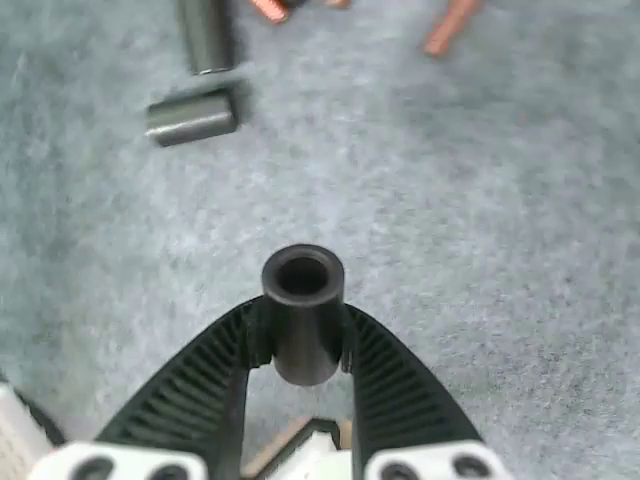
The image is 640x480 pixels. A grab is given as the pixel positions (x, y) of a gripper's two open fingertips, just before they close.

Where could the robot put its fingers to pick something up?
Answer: [[116, 56], [271, 172]]

